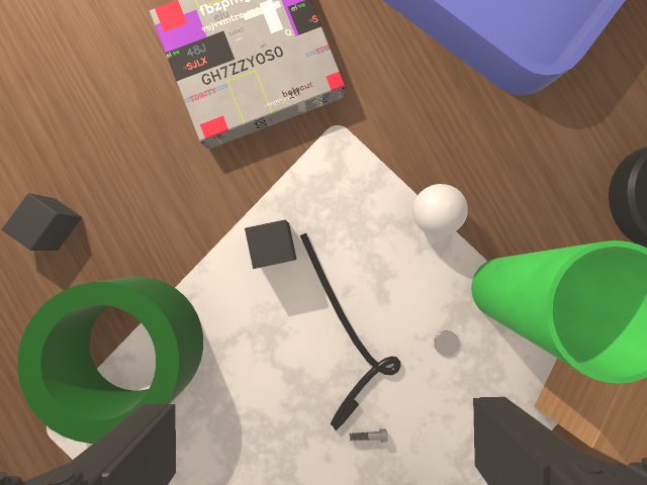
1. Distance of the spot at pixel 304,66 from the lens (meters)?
In this image, the depth of the spot at pixel 304,66 is roughly 0.260 meters.
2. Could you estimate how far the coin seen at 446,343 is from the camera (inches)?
The z-distance from the camera to the coin seen at 446,343 is 10.8 inches.
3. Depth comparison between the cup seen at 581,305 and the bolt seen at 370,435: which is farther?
For the cup seen at 581,305 versus the bolt seen at 370,435, the deeper object is the bolt.
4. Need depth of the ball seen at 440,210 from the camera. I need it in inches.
The estimated depth of the ball seen at 440,210 from the camera is 9.5 inches.
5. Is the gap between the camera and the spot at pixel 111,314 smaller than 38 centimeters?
yes
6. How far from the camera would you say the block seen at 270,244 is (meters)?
The camera sees the block seen at 270,244 at a depth of 0.247 meters.
